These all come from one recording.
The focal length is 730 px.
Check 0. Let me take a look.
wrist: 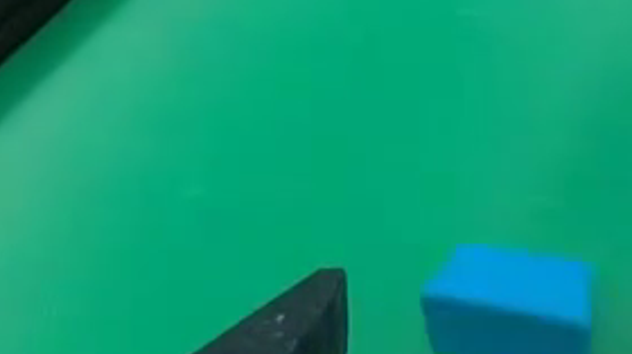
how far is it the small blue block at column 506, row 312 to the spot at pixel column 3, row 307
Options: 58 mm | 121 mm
121 mm
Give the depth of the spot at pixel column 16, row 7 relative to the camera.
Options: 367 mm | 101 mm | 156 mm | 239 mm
239 mm
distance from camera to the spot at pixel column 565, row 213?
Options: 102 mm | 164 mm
164 mm
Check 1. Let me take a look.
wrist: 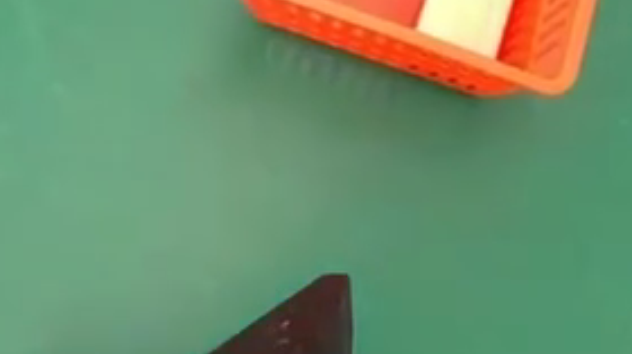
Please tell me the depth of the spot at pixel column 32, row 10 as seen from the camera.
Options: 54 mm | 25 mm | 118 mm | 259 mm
259 mm
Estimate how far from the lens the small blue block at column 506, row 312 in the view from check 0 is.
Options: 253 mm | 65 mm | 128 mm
128 mm
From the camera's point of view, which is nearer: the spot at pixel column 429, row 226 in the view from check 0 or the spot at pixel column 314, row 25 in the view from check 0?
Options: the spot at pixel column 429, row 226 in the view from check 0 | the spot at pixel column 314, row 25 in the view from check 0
the spot at pixel column 429, row 226 in the view from check 0
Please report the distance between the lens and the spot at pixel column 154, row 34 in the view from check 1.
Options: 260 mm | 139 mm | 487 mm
260 mm
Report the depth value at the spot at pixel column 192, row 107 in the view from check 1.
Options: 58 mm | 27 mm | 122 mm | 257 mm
257 mm
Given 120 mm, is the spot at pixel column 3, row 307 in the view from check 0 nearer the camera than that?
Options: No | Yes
No
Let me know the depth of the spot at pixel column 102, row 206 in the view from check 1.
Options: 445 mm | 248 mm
248 mm
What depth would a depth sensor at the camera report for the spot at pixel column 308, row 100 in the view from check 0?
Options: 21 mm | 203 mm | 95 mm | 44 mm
203 mm
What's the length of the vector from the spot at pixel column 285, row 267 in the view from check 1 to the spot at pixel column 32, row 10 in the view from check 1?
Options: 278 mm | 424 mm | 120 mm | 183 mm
120 mm
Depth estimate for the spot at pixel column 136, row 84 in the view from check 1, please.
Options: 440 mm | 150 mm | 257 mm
257 mm
